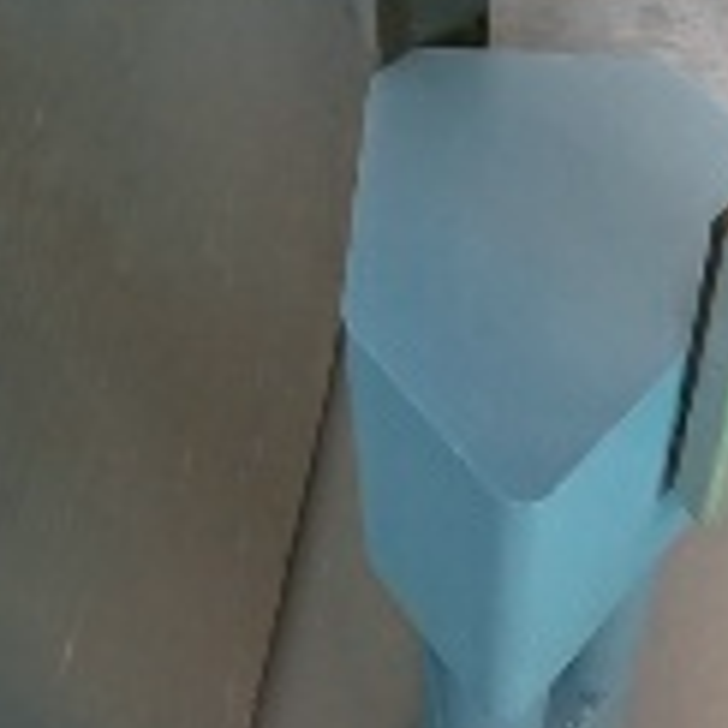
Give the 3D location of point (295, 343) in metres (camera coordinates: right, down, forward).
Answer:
(-0.021, -0.004, 0.302)

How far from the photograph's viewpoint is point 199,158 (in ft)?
0.967

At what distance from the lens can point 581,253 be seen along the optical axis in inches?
5.43

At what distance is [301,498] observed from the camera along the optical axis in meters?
0.285

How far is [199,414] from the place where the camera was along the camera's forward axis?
0.874ft

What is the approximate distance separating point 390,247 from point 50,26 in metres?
0.164

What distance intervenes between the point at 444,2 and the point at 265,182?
0.522 feet

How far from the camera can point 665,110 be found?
15.4cm

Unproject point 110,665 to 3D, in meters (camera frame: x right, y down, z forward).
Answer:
(-0.059, 0.053, 0.225)

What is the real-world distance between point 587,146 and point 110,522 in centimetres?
14.3

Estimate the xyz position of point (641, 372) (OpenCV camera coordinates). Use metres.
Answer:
(0.039, 0.001, 0.129)

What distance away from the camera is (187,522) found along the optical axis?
0.253 meters

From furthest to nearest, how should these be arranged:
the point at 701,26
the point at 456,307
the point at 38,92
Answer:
the point at 701,26, the point at 38,92, the point at 456,307

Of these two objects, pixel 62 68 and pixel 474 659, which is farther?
pixel 62 68

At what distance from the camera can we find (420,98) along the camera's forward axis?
6.10 inches

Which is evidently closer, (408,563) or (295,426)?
(408,563)

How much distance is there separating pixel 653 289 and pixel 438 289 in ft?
0.104

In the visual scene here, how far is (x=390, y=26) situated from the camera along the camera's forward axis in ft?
0.508

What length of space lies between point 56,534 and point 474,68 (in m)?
0.130

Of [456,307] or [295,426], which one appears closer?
[456,307]

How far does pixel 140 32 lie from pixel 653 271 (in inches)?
7.80

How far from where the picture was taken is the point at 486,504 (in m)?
0.125

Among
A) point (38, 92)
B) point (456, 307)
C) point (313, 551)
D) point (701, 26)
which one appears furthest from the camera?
point (701, 26)
